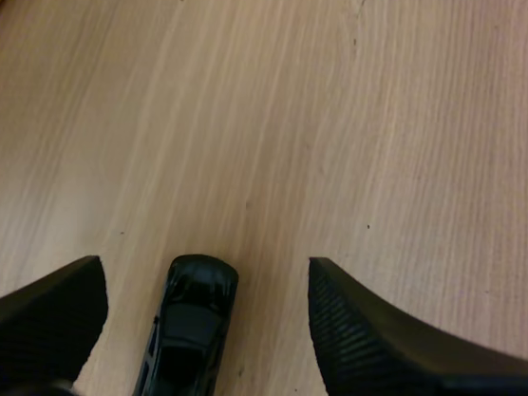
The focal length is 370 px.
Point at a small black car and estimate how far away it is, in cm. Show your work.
Pixel: (187, 333)
Edge pixels: (154, 321), (225, 340)
Size in pixels = √((225 - 154)² + (340 - 321)²) = 73 px
Actual size ≈ 2.7 cm
Distance from the camera = focal length · actual size / size in pixels = 370 · 2.7 / 73 = 13.7 cm
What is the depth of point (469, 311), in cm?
15.3
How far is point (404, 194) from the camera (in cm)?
16.2
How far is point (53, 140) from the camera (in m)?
0.160
